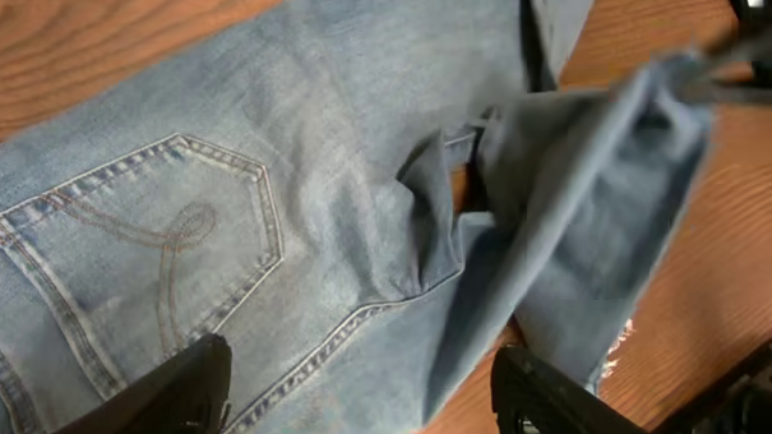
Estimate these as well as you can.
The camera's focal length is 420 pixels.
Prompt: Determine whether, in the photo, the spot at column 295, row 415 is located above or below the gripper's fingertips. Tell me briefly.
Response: In the photo, the spot at column 295, row 415 is below the gripper's fingertips.

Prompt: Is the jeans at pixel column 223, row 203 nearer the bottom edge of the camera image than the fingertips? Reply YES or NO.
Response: NO.

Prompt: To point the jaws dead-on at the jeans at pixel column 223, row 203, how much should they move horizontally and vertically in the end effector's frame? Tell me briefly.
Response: Shift 9.9 cm left and 4.8 cm down.

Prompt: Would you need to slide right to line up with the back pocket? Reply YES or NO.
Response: NO

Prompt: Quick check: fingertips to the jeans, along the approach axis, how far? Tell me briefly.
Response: Roughly 18.7 cm.

